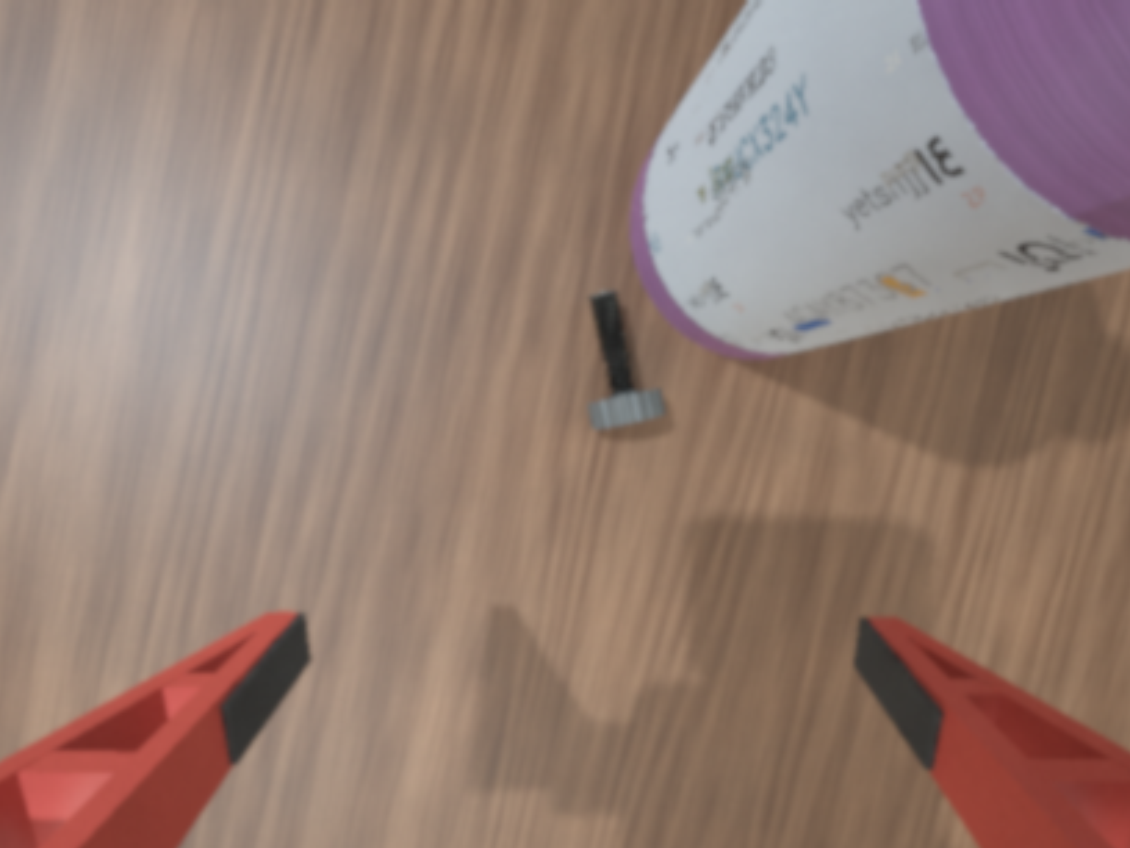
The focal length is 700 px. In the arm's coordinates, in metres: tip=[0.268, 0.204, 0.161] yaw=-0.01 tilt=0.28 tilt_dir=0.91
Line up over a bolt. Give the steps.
Bolt: at (616, 369)
Where the gripper would land: (528, 549)
Gap right in the image ≈ 0.021 m
Gap up in the image ≈ 0.046 m
Image right, in the arm's axes = (cos(yaw), sin(yaw)) = (cos(-0.01), sin(-0.01)) = (1.000, -0.010)
Image up, in the arm's axes = (-sin(yaw), cos(yaw)) = (0.010, 1.000)
Move = gap right × image right + gap up × image up = 0.021 × (1.000, -0.010) + 0.046 × (0.010, 1.000) = (0.021, 0.046) m
Goal = tip + move = (0.268, 0.204) + (0.021, 0.046) = (0.289, 0.250) m
Distance to move = √(0.021² + 0.046²) = 0.051 m
Already lined up (within 0.02 m)? 0.051 ≥ 0.02, so no
